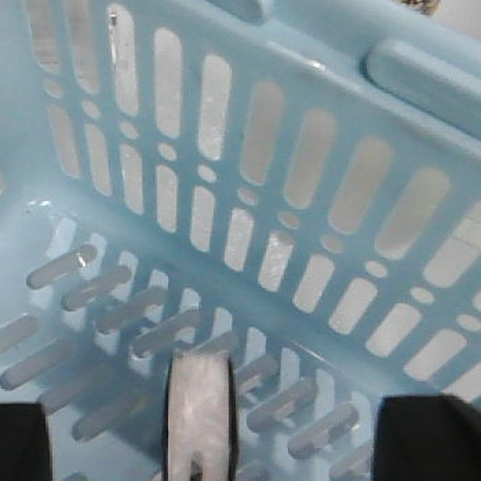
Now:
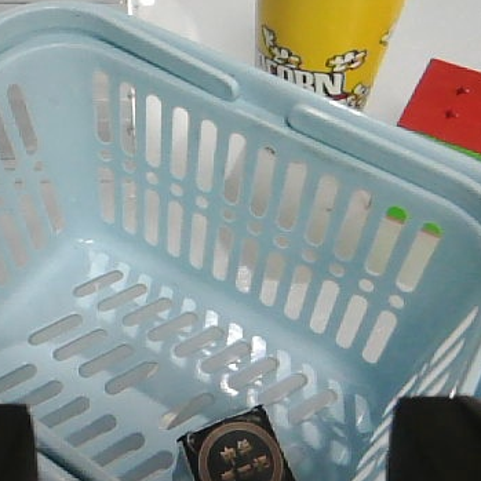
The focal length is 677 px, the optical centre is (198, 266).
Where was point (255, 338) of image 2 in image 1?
[285, 351]
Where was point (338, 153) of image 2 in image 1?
[458, 134]
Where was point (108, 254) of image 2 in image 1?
[75, 219]
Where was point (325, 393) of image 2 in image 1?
hidden
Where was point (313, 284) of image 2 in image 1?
[379, 302]
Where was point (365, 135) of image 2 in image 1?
out of view
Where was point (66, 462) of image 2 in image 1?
out of view
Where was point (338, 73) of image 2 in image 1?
out of view
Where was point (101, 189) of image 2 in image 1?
[56, 134]
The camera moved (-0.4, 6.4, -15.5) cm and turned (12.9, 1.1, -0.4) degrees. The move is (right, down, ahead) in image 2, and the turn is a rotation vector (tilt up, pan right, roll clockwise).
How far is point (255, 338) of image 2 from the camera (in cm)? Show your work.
Match in image 1: (285, 351)
Lens distortion: small
Corrected for the turn = (285, 351) rotated by (-12.9, -1.1, 0.4) degrees = (275, 513)
Parallax in y = 513 - 338 = 175 px
Pixels from centre = 513 - 266 = 247 px
Depth = (focal length * move down - pixels from centre * move ahead) / parallax = (677 * 6.4 - 247 * (-15.5)) / 175 = (4332.8 - (-3828.5)) / 175 = 8161.3 / 175 = 46.6 cm
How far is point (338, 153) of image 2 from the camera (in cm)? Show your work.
Match in image 1: (458, 134)
Lens distortion: small
Corrected for the turn = (458, 134) rotated by (-12.9, -1.1, 0.4) degrees = (439, 290)
Parallax in y = 290 - 153 = 137 px
Pixels from centre = 290 - 266 = 24 px
Depth = (focal length * move down - pixels from centre * move ahead) / parallax = (677 * 6.4 - 24 * (-15.5)) / 137 = (4332.8 - (-372)) / 137 = 4704.8 / 137 = 34.3 cm
